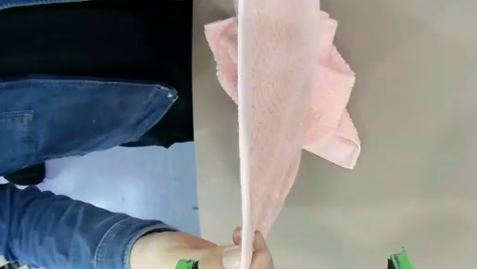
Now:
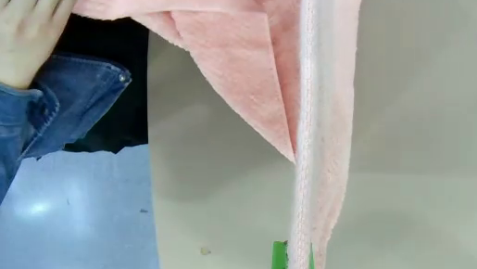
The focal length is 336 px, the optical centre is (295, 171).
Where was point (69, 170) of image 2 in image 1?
[126, 170]
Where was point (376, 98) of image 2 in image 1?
[378, 95]
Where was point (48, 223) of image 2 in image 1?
hidden
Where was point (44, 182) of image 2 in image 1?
[101, 181]
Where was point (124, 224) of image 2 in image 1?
[177, 221]
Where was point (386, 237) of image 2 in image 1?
[392, 218]
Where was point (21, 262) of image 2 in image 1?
hidden
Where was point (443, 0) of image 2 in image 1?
[433, 6]
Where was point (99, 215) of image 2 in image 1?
[153, 212]
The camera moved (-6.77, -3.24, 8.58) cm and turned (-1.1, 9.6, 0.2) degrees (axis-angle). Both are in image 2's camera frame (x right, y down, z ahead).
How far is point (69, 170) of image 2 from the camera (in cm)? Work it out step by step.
Same point in image 1: (126, 170)
Lens distortion: too large to triangulate
Depth ≈ 165.6 cm
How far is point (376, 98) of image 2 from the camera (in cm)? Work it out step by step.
Same point in image 1: (378, 95)
Lens distortion: small
Without the rotation = (378, 95) rotated by (1.1, -9.6, -0.2) degrees = (320, 90)
Disparity in x = 320 - 376 = -56 px
Pixels from centre = 320 - 295 = 25 px
Depth = (focal length × move right - pixels from centre × move ahead) / disparity = (336 × (-6.77) - 25 × 8.58) / (-56) = (-2274.72 - 214.5) / (-56) = -2489.22 / (-56) = 44.5 cm
